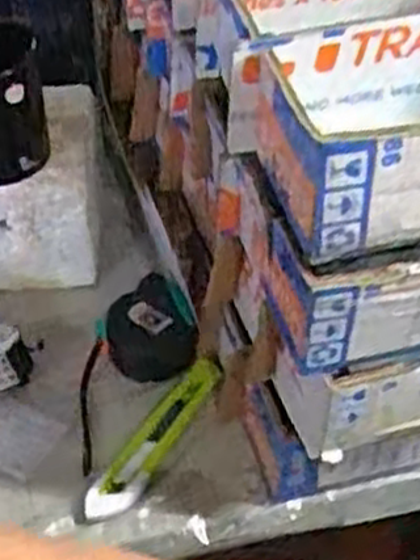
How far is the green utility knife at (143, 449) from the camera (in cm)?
70.7
